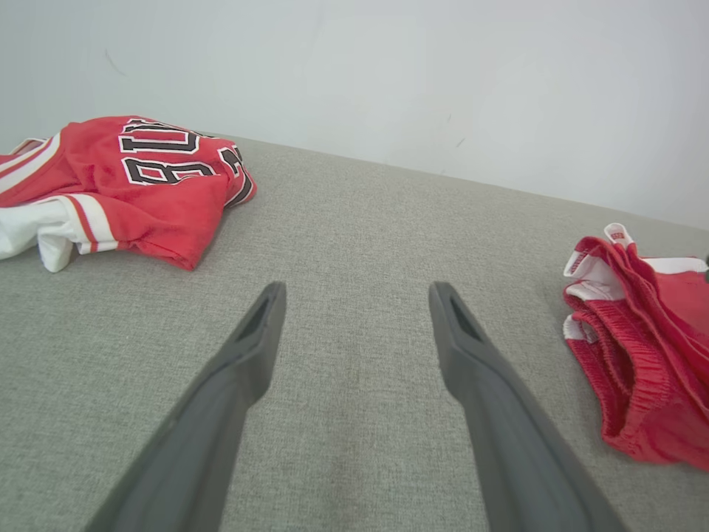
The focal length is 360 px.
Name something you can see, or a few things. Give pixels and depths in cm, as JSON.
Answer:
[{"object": "garment", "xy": [680, 370], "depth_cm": 18.0}, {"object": "jersey", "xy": [125, 177], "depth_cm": 24.7}]

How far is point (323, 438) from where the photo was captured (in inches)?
6.88

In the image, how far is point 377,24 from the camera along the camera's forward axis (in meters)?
0.505

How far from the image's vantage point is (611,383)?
0.209 meters

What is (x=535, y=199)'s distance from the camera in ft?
1.471

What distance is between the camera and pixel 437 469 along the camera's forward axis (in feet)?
0.572

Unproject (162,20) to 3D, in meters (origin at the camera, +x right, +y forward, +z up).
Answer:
(-0.278, 0.499, 0.356)

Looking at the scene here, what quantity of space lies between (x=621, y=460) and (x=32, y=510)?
279 mm

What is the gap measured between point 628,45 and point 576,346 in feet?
1.804

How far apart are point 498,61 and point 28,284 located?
0.617 meters

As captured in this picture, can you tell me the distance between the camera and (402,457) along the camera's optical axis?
17.5 centimetres

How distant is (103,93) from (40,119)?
13.5 centimetres

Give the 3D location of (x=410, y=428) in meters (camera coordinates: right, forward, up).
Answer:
(0.028, 0.185, -0.082)

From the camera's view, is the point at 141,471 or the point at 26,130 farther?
the point at 26,130

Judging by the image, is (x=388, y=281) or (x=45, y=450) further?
(x=388, y=281)

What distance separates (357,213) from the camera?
1.034 feet

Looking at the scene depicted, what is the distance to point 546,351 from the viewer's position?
23.5 cm
